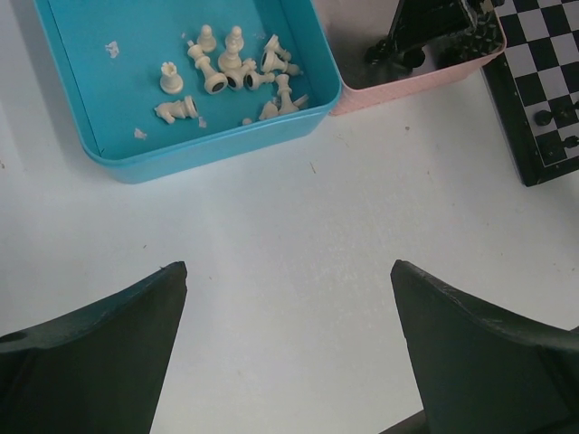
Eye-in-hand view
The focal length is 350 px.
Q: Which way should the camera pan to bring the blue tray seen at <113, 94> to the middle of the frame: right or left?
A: left
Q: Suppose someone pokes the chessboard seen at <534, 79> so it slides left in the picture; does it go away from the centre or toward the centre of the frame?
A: toward the centre
